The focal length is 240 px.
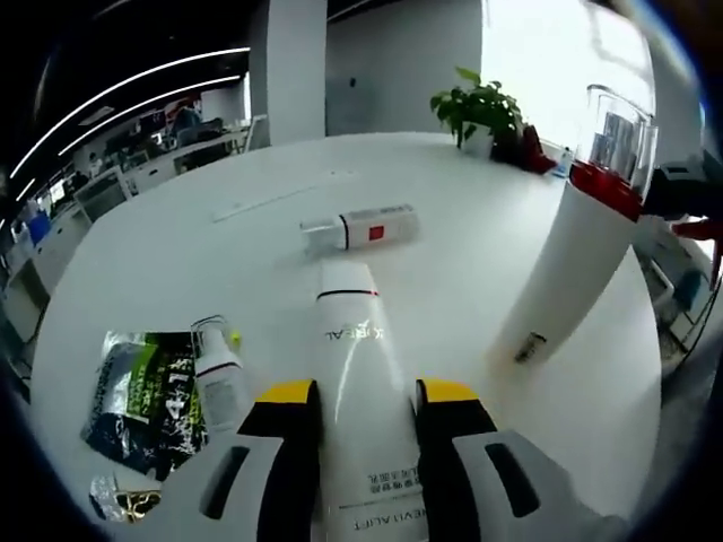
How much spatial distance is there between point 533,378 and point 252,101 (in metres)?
3.229

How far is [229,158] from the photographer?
0.709 m

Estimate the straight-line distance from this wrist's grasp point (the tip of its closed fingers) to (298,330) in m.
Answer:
0.056

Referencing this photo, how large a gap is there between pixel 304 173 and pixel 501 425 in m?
0.506

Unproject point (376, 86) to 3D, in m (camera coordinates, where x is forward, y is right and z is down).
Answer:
(2.338, 0.135, -2.309)

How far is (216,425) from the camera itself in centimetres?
7.5

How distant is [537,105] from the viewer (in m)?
1.312

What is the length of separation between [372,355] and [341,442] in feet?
0.156

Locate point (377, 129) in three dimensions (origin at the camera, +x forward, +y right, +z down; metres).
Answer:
(2.685, 0.153, -1.817)

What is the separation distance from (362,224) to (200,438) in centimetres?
21.6

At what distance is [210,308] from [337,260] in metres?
0.123

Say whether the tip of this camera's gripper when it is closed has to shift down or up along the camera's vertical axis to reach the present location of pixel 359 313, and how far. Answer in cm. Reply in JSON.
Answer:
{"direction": "up", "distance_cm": 2.6}

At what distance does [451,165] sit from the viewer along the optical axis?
56.2cm

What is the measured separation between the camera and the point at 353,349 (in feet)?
0.388

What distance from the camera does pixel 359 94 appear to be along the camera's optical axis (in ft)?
8.357

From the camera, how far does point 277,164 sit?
1.775ft

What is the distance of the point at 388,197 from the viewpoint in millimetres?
350

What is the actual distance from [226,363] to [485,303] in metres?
0.188

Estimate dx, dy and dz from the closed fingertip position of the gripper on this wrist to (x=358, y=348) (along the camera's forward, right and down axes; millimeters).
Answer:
(-5, -1, -10)

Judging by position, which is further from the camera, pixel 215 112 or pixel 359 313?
pixel 215 112

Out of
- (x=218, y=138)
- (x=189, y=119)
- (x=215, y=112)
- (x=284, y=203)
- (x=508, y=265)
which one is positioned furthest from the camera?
(x=215, y=112)

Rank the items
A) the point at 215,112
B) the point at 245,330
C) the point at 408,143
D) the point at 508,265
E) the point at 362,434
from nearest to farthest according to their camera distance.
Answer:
the point at 362,434 → the point at 245,330 → the point at 508,265 → the point at 408,143 → the point at 215,112

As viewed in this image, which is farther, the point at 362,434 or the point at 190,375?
the point at 190,375

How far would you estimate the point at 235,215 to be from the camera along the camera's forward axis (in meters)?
0.306

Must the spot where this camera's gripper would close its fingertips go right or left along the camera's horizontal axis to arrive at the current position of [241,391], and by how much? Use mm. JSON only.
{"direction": "left", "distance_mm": 57}

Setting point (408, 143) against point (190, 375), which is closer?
point (190, 375)

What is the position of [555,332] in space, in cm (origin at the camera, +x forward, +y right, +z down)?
(9.2, 9.9, 3.2)
